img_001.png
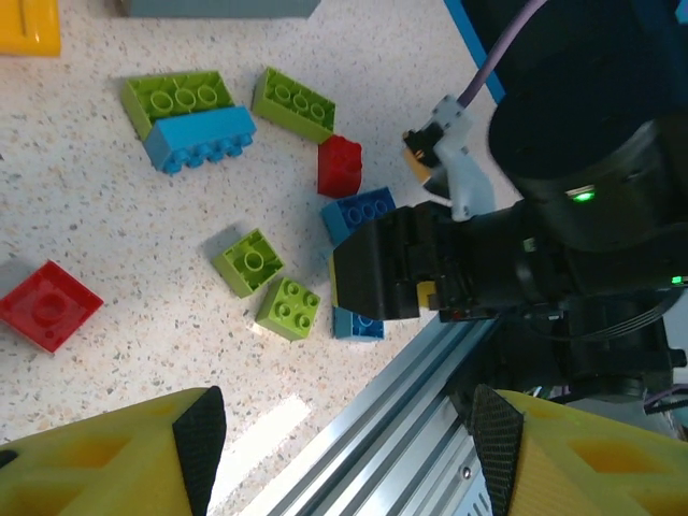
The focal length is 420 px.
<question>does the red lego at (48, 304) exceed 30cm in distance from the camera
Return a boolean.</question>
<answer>false</answer>
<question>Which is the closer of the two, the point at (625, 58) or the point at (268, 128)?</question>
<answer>The point at (625, 58), by the look of it.</answer>
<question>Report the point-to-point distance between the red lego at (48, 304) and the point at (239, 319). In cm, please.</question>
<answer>Estimated: 10.8cm.</answer>
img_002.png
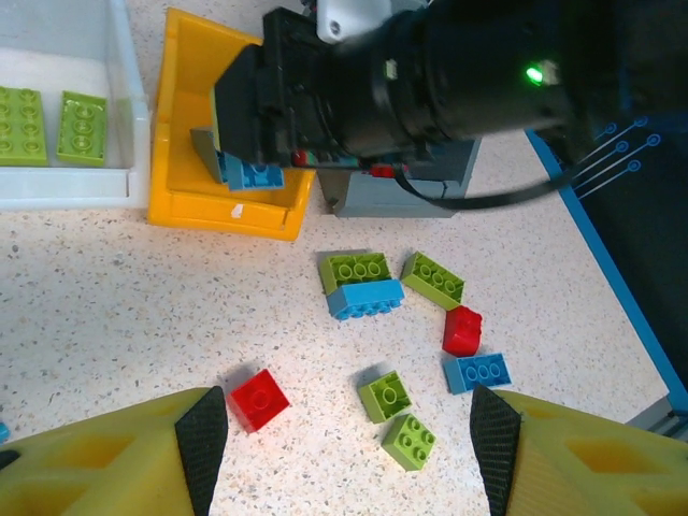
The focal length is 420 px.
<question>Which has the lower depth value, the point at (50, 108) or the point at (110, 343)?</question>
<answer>The point at (110, 343), I think.</answer>
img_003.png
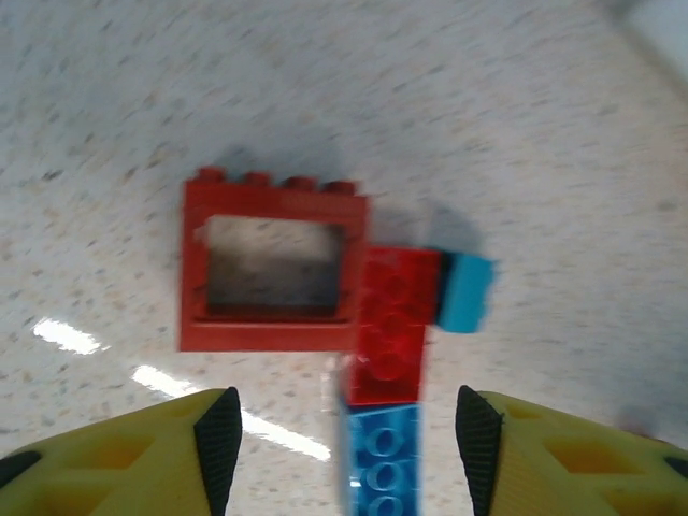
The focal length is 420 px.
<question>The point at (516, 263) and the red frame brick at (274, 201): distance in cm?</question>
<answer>Approximately 12.7cm.</answer>
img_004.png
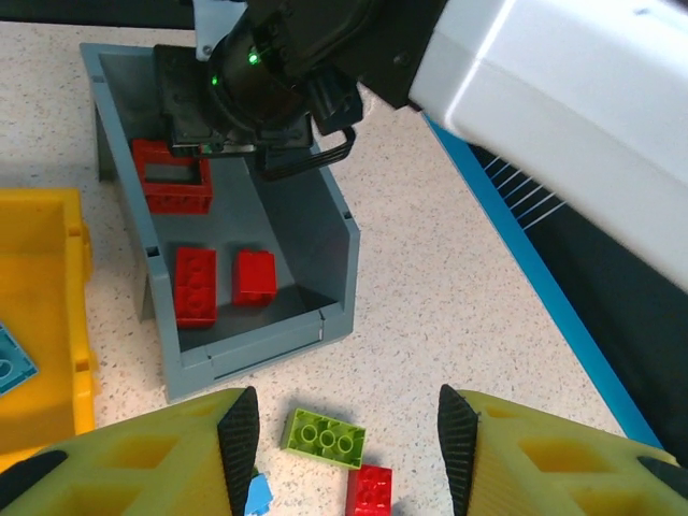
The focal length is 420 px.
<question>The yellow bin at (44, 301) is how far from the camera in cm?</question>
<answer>The camera is 30.9cm from the yellow bin at (44, 301).</answer>
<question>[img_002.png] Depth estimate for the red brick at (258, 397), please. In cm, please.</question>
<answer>Estimated at 29.4cm.</answer>
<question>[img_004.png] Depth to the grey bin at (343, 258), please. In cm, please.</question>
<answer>32.9cm, roughly.</answer>
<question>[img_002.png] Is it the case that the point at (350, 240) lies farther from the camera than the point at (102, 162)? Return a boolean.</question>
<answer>true</answer>
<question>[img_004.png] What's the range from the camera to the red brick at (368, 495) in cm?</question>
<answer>It's roughly 32.7cm from the lens.</answer>
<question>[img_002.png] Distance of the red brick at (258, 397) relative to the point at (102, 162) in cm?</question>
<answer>That's roughly 21.8cm.</answer>
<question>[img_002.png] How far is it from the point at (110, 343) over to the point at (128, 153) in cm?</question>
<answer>I'd say 13.9cm.</answer>
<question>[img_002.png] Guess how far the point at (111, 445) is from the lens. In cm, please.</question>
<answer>Looks like 6.9cm.</answer>
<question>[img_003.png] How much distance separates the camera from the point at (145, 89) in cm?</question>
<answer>Approximately 15.4cm.</answer>
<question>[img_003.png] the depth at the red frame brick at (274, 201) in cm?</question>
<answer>I'd estimate 14.1cm.</answer>
